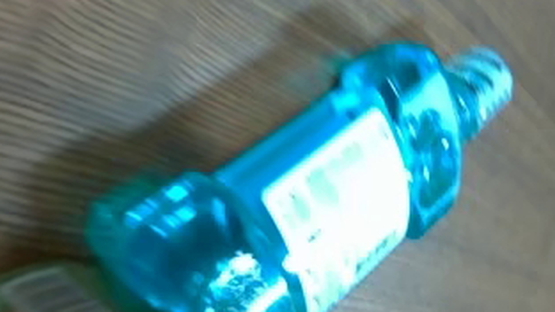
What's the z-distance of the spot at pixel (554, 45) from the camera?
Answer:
Around 340 mm.
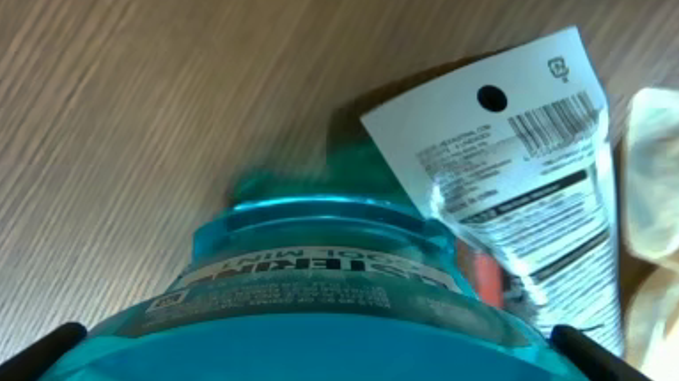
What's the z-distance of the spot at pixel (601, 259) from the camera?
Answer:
Around 204 mm.
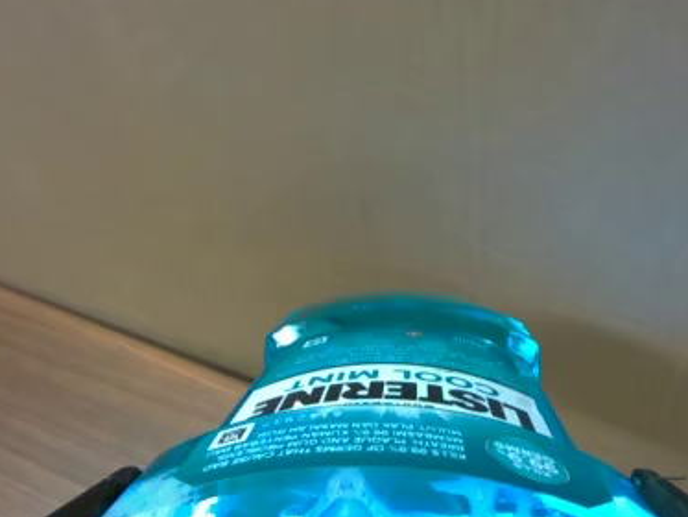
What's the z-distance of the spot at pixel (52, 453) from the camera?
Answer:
Around 402 mm.
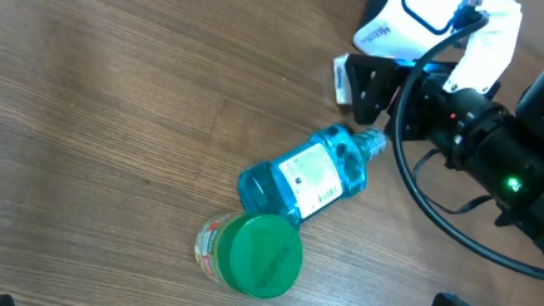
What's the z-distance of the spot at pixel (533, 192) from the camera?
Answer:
Around 305 mm.
